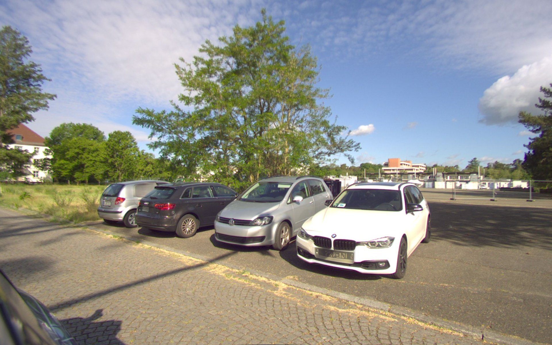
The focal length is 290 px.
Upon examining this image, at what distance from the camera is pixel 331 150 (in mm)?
20827

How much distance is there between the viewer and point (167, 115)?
44.1 feet

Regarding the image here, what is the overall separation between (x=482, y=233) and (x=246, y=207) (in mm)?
6410

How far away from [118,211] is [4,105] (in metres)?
63.5

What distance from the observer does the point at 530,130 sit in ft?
125

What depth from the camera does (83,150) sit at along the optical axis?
68.7 meters

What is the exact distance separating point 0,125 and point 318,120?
195 feet

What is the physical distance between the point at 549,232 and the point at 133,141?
218ft

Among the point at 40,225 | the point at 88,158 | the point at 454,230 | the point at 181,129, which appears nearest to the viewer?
the point at 454,230

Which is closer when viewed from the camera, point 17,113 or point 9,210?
point 9,210

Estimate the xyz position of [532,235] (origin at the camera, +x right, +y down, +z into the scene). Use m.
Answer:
(6.70, 1.60, 7.38)

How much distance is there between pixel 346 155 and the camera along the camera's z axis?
57.4ft

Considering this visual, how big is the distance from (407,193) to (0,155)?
215 feet

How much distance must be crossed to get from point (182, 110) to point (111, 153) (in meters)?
48.8

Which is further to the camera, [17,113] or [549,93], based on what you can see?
[17,113]

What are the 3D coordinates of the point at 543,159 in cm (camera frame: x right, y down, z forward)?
(3507, -156, 3698)

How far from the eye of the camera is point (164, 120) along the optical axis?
14.1 metres

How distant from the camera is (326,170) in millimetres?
19860

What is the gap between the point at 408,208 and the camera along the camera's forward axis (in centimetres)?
525

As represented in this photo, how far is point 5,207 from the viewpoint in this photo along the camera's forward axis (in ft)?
56.1

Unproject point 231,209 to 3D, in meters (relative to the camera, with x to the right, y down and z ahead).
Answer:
(-0.89, 0.84, 6.46)

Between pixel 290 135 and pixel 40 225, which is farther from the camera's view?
pixel 290 135

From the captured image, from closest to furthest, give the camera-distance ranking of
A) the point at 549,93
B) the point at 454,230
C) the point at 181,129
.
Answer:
1. the point at 454,230
2. the point at 181,129
3. the point at 549,93
